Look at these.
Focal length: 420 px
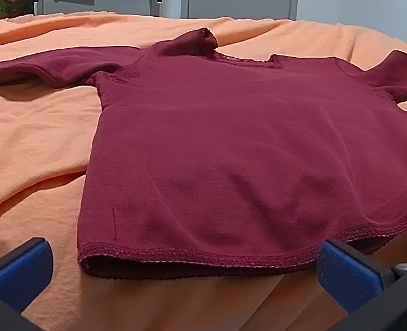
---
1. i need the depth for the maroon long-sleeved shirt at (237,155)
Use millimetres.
296 millimetres
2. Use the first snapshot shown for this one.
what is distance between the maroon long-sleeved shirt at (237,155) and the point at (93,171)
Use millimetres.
101 millimetres
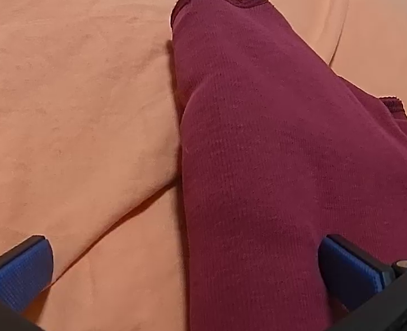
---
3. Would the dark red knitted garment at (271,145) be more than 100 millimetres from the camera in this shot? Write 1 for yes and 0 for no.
1
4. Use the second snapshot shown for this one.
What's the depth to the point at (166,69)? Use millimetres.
242 millimetres
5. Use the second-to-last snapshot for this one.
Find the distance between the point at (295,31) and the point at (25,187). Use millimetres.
907 millimetres
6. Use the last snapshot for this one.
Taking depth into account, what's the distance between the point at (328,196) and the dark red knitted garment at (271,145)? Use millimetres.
29 millimetres
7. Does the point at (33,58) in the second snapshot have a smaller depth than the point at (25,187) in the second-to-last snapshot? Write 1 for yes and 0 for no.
1
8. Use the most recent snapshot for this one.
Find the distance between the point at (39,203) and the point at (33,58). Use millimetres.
92 millimetres
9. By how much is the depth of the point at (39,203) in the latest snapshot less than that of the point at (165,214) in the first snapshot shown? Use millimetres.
91 millimetres
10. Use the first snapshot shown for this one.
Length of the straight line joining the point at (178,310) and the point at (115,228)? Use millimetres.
61 millimetres
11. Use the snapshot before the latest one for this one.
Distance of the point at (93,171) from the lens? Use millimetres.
272 millimetres
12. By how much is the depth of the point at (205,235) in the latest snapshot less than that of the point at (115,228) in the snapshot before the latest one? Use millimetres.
104 millimetres
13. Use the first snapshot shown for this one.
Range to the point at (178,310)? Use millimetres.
240 millimetres
